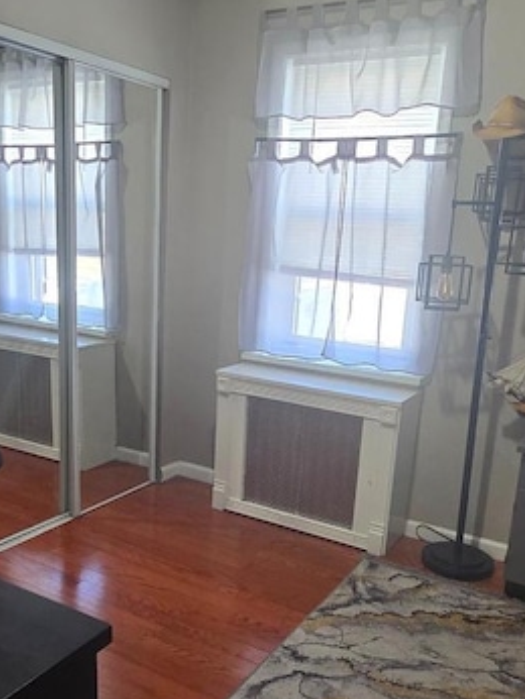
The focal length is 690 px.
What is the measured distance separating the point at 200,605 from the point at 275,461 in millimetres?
889

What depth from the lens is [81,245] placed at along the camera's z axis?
3.28 meters

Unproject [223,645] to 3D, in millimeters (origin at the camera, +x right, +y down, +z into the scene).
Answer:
(-142, 1041, 2312)

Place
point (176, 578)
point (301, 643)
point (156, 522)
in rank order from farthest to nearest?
1. point (156, 522)
2. point (176, 578)
3. point (301, 643)

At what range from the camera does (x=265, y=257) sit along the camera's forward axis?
11.3ft

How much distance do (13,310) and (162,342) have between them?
900mm

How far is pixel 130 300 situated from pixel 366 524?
1.69 m

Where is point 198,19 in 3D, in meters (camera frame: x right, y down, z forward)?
(-0.33, -1.62, 3.56)

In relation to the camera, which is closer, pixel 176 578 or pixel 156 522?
pixel 176 578

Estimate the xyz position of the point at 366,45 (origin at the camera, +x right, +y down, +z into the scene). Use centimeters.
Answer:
(44, -130, 312)

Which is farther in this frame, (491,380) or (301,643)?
(491,380)

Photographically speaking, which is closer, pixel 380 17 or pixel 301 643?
pixel 301 643

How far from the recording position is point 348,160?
10.4 ft

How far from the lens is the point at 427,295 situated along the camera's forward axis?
3.06 m

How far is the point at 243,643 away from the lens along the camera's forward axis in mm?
2332

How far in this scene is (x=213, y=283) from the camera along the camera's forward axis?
145 inches

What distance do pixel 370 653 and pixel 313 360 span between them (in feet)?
4.88

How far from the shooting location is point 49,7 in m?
2.82

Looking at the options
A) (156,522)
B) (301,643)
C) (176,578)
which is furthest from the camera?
(156,522)

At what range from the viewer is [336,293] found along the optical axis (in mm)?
3284

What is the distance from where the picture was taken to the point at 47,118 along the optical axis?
9.84 feet

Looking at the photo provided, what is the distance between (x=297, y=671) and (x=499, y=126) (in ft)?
6.89

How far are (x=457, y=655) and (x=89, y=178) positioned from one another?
8.48 feet
